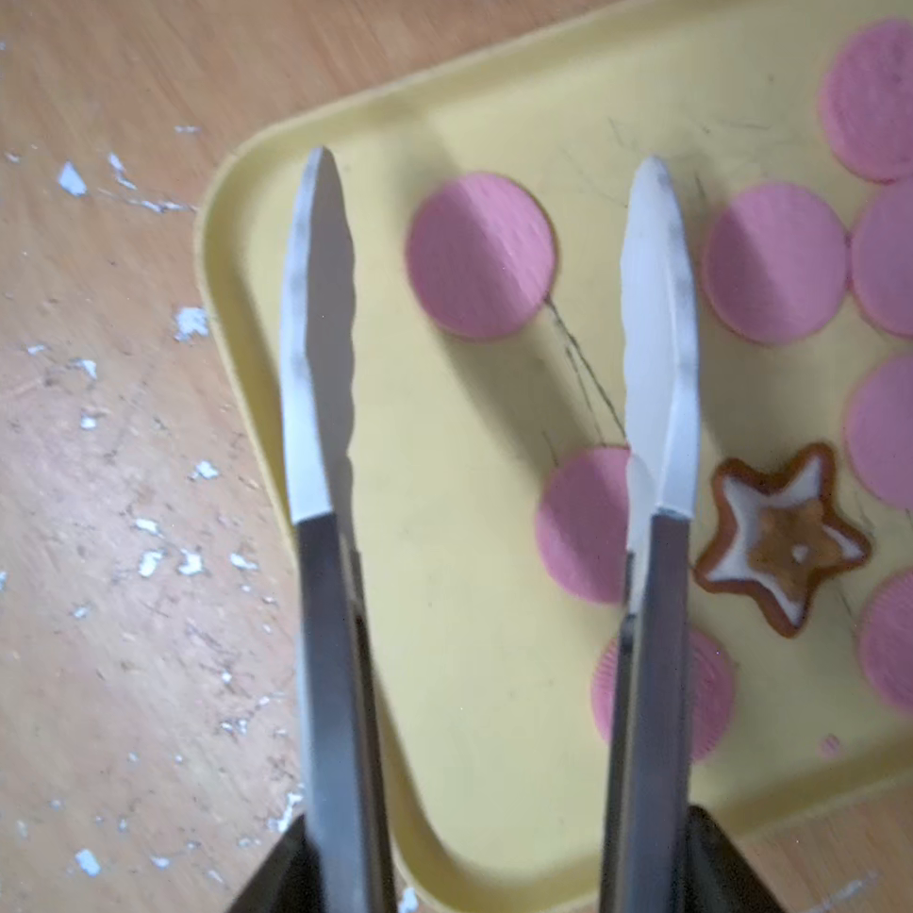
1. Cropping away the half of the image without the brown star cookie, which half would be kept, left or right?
right
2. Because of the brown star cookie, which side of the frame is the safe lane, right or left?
left
